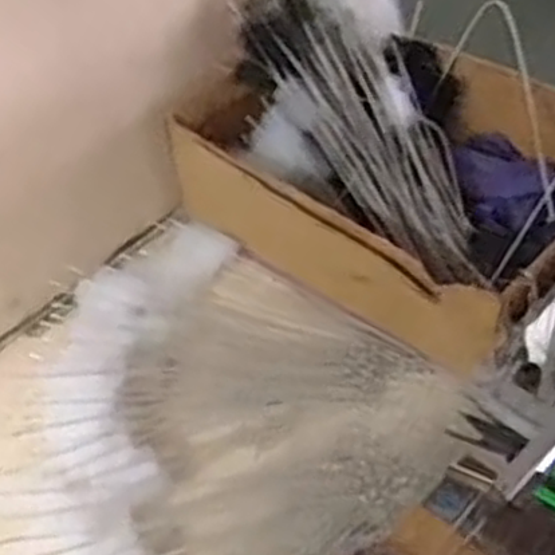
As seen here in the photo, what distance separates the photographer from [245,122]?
723mm

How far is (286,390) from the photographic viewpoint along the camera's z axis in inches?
24.65

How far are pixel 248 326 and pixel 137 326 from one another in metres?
0.08

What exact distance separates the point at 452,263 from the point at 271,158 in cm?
16.3

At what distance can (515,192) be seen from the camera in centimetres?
66.5

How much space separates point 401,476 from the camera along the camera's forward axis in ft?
1.89

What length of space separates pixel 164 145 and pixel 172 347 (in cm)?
15.1

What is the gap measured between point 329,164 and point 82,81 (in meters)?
0.18

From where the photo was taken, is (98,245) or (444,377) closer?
(444,377)

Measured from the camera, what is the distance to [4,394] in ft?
1.98

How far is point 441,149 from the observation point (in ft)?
2.19

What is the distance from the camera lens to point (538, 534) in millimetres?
495

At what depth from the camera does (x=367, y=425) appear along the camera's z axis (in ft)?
1.97

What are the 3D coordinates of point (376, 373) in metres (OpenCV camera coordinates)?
(0.065, 0.063, 0.625)

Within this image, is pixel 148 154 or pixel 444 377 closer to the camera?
pixel 444 377

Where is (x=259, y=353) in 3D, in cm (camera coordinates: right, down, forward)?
(-1.3, 5.2, 65.1)

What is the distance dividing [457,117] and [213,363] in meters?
0.28

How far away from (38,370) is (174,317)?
0.11m

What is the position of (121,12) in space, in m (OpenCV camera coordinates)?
(-0.102, -0.172, 0.624)

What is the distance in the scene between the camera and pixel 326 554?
539 millimetres

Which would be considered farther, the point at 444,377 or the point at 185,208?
the point at 185,208
